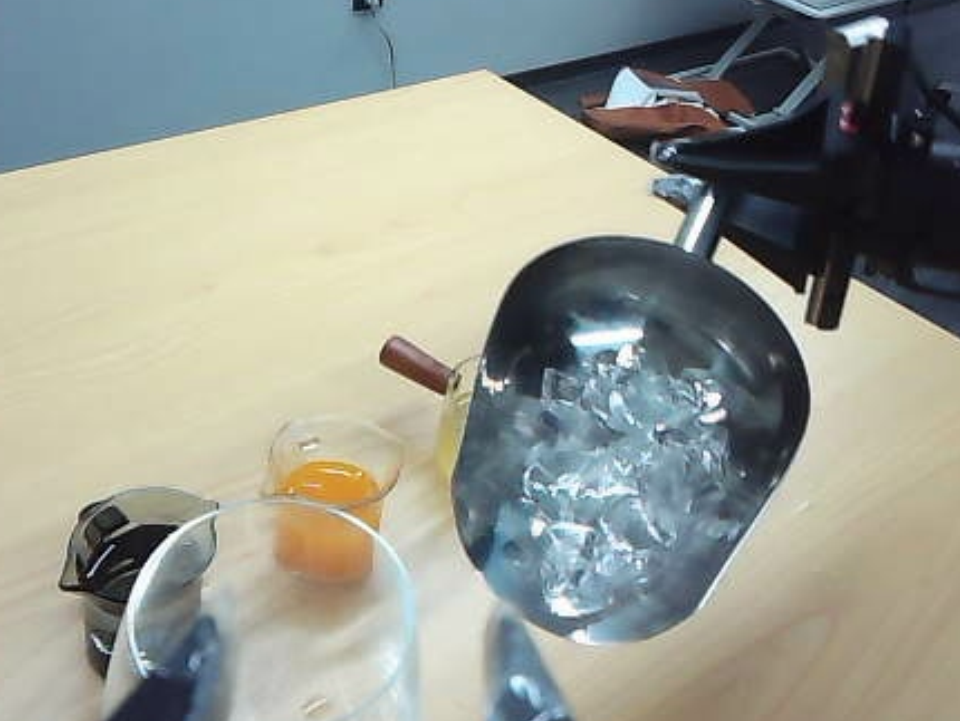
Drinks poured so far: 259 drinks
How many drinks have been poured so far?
259 drinks
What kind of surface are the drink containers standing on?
They are standing on a light wood-coloured tabletop.
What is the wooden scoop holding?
The scoop is metal, and it holds ice.
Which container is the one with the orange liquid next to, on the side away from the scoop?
It is next to a dark, see-through container with a pouring lip.
Give the straight-line distance between the ice scoop seen at (635, 427) and the tool tip. Report lengths in mm.
Approximately 293 mm
